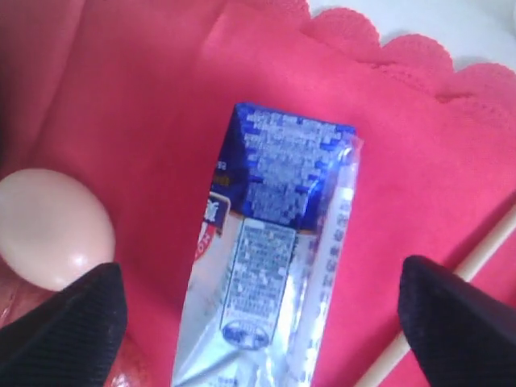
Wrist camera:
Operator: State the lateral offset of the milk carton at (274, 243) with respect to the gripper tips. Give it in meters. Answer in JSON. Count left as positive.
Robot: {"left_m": -0.005}
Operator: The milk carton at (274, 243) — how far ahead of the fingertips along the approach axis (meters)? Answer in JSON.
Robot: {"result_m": 0.015}
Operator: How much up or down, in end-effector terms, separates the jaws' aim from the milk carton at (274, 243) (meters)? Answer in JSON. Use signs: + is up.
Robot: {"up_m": 0.007}
